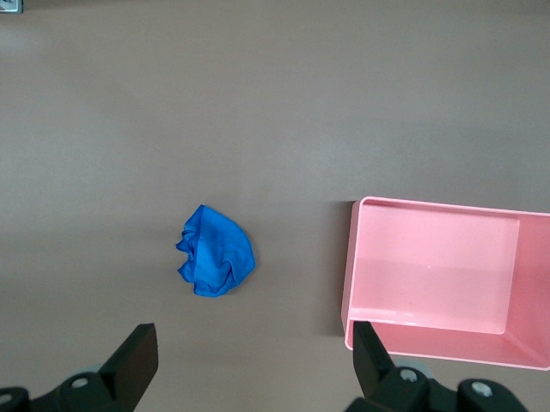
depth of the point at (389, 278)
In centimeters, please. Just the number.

60.4

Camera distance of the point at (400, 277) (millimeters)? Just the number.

603

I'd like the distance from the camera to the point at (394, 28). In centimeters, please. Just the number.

58.1

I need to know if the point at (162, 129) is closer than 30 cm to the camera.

no

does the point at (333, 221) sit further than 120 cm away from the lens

no

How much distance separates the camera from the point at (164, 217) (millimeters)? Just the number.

618

